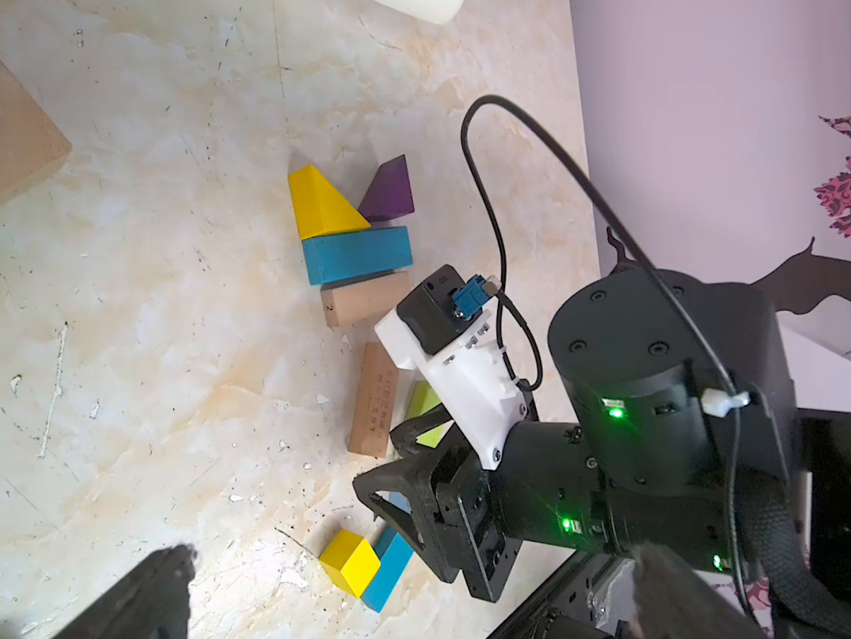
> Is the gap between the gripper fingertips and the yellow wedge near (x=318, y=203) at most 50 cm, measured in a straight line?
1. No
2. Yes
2. Yes
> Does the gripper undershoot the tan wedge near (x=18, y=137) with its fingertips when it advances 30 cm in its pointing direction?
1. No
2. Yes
1. No
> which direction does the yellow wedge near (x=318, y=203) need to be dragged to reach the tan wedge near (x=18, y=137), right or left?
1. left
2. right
1. left
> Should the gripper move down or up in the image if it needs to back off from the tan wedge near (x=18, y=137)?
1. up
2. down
2. down
